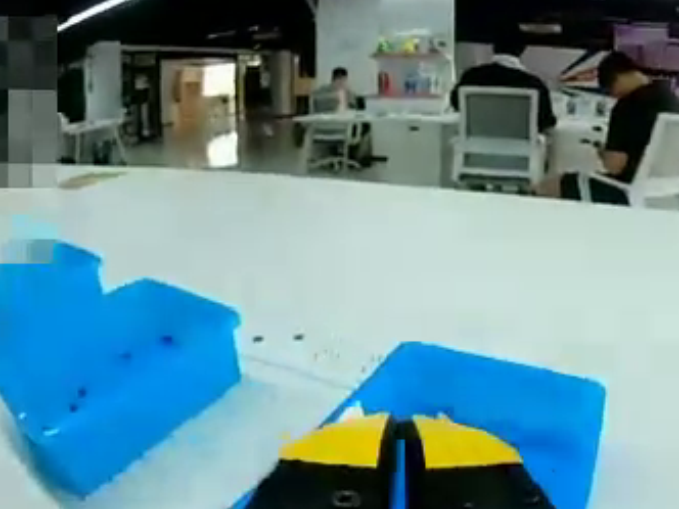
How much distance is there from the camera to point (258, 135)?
4.481 m

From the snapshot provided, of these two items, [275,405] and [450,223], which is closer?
[275,405]

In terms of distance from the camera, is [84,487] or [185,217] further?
[185,217]

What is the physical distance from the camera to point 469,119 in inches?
87.68

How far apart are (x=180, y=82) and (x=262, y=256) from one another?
464.8cm

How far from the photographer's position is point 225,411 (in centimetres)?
28.9

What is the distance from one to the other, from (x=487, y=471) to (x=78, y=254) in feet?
1.585

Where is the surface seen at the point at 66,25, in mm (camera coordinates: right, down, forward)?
(-3438, -2602, 3933)

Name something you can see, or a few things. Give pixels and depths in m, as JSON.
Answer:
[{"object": "white office chair", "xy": [498, 137], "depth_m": 2.212}]

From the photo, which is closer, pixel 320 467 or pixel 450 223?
pixel 320 467

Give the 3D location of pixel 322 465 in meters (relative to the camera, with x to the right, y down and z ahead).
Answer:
(-0.005, 0.046, 0.087)

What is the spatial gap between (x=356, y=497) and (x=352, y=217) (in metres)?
0.645

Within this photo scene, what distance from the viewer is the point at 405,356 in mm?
259

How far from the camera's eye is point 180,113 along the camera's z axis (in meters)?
4.553

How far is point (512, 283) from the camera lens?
1.496 ft

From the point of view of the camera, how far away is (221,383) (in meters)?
0.302

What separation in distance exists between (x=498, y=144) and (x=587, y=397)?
2241mm

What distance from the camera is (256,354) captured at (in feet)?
1.174
